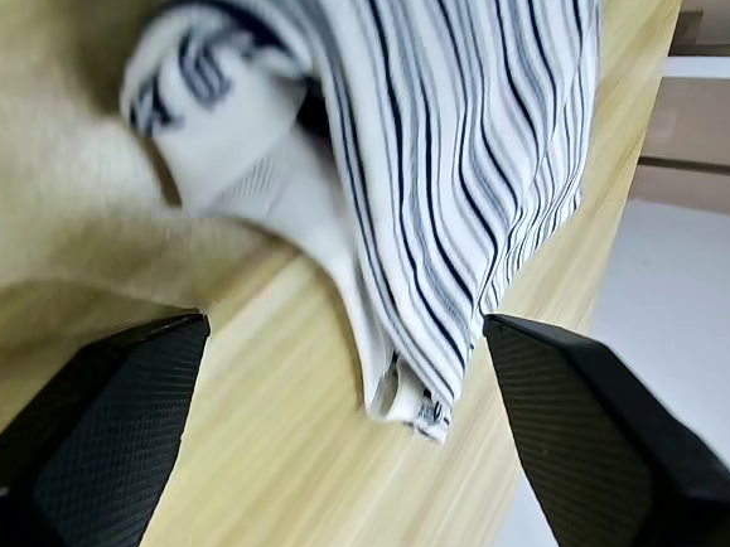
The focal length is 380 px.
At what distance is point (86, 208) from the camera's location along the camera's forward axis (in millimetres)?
69

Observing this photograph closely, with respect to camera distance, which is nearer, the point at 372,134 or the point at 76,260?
the point at 76,260

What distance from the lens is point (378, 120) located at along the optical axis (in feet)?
0.307

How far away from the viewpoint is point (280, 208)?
9.1 centimetres

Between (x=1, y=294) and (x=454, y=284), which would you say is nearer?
(x=1, y=294)

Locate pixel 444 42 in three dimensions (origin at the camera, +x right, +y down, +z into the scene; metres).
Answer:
(0.020, -0.059, 0.103)

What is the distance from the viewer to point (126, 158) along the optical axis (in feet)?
0.235

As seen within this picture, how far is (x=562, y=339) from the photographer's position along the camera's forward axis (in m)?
0.073

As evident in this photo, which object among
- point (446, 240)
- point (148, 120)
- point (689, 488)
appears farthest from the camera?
point (446, 240)

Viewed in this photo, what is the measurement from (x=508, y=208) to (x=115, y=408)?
14.6 cm

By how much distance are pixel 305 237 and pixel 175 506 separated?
0.083m

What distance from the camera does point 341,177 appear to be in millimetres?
95

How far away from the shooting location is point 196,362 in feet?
0.294

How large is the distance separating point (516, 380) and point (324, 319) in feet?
0.201

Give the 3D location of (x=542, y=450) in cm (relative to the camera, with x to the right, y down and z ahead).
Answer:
(3.4, 3.4, 7.3)

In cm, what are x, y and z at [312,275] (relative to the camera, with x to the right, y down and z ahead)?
(-1.6, 0.1, 11.4)

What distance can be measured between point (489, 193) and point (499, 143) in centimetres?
1.8

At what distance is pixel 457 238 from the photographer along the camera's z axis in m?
0.140

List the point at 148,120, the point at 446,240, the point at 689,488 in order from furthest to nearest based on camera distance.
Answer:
the point at 446,240 > the point at 148,120 > the point at 689,488

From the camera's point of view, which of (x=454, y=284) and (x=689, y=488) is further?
(x=454, y=284)

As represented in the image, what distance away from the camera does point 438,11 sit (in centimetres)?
9.9

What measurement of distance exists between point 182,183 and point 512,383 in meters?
0.084

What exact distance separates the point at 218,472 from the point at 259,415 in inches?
0.78
